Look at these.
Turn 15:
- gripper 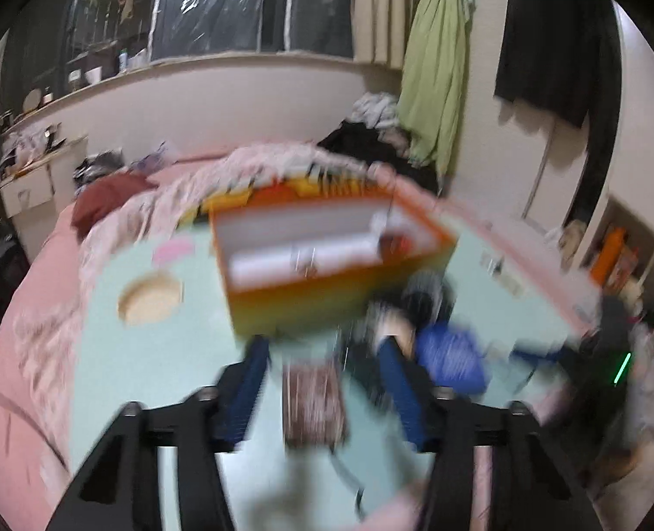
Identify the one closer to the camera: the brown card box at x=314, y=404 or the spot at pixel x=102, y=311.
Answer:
brown card box at x=314, y=404
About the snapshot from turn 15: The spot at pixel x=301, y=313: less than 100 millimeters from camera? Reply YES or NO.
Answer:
NO.
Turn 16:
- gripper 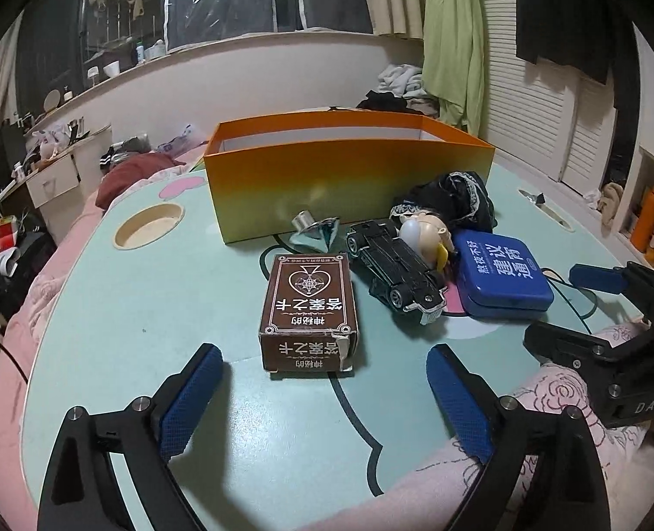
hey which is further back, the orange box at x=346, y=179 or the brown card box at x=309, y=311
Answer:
orange box
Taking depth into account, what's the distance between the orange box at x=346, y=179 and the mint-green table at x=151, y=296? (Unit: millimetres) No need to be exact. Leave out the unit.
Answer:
152
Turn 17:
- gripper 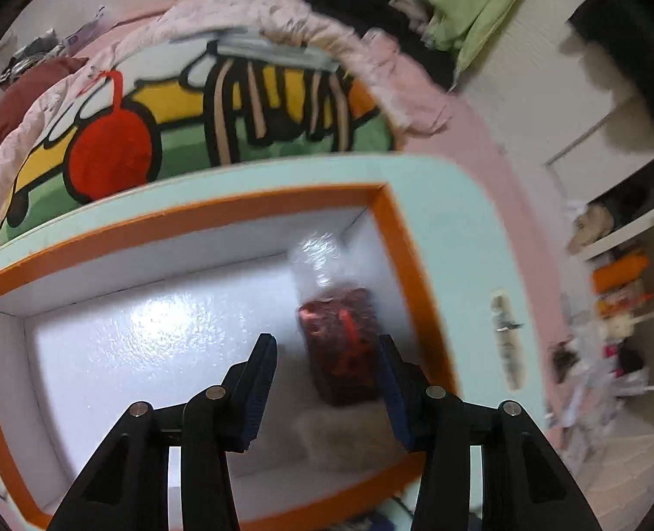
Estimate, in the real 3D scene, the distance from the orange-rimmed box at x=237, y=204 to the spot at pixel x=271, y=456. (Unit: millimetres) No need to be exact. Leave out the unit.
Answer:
128
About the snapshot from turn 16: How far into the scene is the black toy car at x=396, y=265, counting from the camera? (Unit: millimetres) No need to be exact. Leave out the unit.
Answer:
128
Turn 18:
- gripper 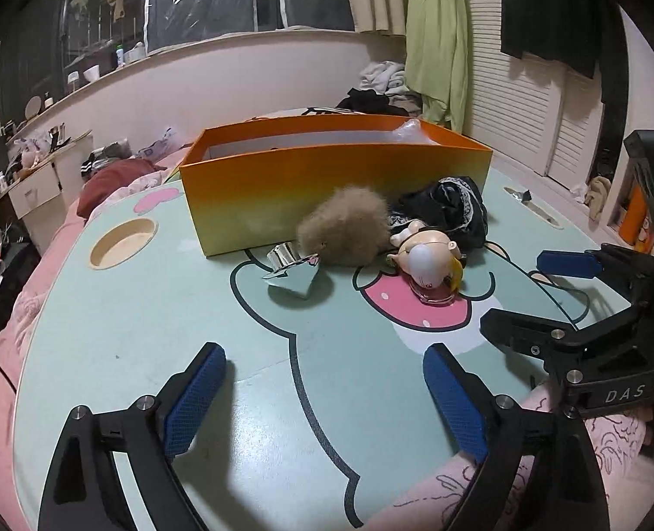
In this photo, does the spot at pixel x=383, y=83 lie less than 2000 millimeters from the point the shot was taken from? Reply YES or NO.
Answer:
YES.
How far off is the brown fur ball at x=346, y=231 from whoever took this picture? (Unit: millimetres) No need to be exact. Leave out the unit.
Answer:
146
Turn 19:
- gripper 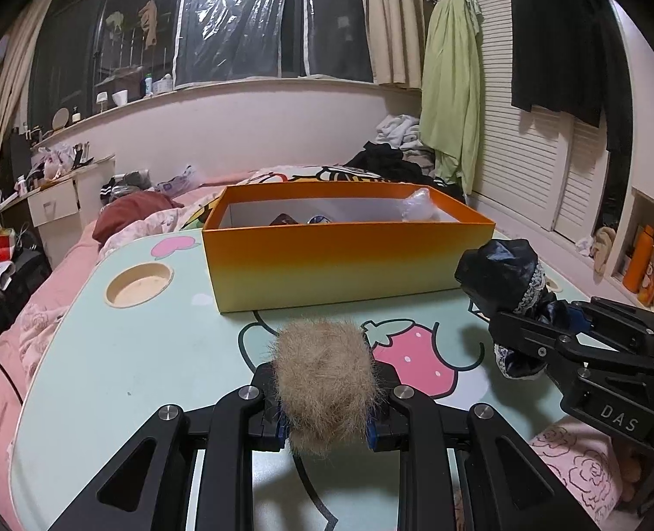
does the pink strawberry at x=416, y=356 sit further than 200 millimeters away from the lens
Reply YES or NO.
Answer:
NO.
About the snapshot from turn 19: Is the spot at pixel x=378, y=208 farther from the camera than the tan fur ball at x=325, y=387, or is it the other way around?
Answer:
spot at pixel x=378, y=208
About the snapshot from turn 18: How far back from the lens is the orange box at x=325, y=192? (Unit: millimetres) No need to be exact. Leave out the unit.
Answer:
167
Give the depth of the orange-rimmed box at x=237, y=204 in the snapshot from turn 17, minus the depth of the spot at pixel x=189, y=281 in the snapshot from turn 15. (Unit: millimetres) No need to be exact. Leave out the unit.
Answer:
-163
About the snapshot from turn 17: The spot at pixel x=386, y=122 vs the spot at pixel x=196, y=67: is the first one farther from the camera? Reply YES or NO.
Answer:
YES.
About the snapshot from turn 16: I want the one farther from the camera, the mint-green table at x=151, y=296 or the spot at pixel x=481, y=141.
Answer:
spot at pixel x=481, y=141
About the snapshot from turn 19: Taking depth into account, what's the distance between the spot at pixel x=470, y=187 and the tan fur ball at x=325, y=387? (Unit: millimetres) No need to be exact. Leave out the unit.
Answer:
1261
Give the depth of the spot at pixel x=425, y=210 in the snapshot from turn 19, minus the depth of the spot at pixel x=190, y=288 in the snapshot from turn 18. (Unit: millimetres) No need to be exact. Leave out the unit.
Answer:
130
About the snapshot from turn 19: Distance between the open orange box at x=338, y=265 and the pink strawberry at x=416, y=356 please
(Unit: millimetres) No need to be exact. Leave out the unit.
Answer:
83
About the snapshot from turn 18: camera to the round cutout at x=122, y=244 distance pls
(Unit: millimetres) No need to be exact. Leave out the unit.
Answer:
202
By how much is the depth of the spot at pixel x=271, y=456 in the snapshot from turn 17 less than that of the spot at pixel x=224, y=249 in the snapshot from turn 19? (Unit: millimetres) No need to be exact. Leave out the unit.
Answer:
50
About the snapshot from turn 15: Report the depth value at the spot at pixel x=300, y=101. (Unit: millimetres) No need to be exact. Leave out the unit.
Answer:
1244
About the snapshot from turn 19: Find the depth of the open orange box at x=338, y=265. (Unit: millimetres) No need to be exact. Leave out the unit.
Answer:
188
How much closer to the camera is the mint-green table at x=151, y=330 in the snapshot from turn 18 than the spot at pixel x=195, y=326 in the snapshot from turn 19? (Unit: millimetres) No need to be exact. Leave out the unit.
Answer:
52
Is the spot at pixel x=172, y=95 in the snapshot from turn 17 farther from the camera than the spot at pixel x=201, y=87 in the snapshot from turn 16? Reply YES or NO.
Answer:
NO.
